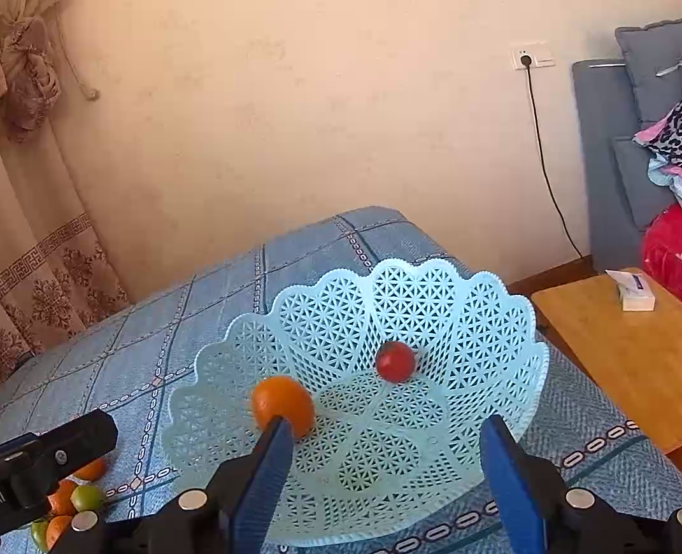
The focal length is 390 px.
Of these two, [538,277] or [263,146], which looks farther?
[538,277]

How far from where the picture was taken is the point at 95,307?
1.095 metres

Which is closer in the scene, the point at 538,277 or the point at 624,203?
the point at 624,203

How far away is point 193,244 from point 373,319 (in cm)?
104.0

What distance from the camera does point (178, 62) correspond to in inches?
38.15

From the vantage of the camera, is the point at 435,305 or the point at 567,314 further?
the point at 567,314

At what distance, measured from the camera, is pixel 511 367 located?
0.191 m

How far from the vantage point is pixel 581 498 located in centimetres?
6.3

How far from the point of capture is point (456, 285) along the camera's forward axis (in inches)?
10.02

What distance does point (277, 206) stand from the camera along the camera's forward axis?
1.187m

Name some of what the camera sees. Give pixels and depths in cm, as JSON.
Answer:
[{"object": "small white box", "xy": [636, 290], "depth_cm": 78.6}, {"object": "wooden side table", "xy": [674, 379], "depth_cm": 57.8}, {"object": "pale blue lattice basket", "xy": [407, 303], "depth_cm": 28.1}, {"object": "cherry tomato", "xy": [395, 362], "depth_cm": 24.7}]

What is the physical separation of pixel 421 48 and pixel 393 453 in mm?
1186

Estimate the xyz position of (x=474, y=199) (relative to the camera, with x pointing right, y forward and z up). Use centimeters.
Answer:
(44.2, 125.8, 27.0)

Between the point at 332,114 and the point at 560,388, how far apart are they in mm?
1066

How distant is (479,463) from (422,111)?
3.797 ft

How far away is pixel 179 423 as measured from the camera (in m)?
0.200

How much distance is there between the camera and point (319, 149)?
44.77 inches

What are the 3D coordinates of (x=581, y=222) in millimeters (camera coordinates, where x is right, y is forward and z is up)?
(945, 1348, 245)
